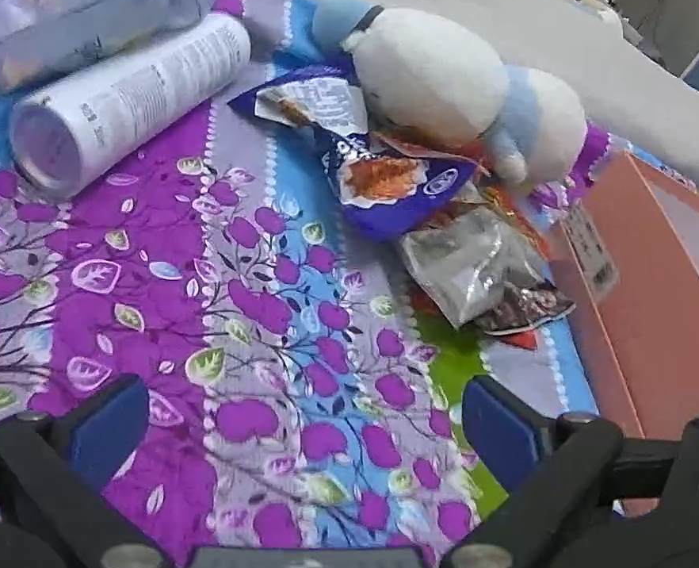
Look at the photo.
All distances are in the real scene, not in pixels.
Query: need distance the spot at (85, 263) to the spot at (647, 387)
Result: 35.4 cm.
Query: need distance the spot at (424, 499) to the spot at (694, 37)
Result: 220.2 cm.
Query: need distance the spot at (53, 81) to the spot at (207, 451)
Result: 22.4 cm.
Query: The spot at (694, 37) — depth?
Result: 179.3 cm.
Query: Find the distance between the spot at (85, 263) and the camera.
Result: 26.5 cm.
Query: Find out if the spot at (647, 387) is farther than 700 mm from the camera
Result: Nope.
